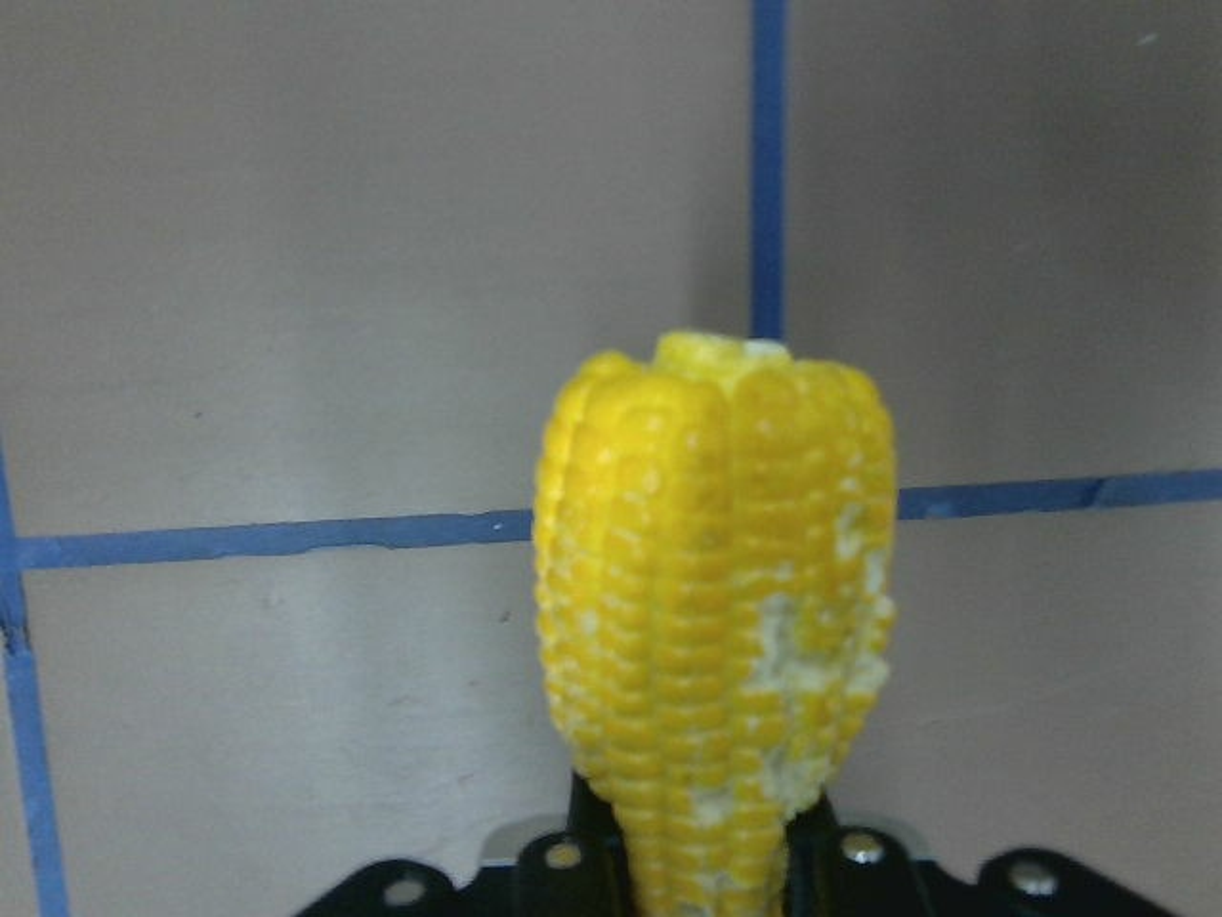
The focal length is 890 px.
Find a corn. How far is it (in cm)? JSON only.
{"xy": [715, 495], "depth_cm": 14.3}
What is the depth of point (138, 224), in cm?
28.2
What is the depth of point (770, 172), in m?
0.29
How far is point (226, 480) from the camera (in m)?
0.29
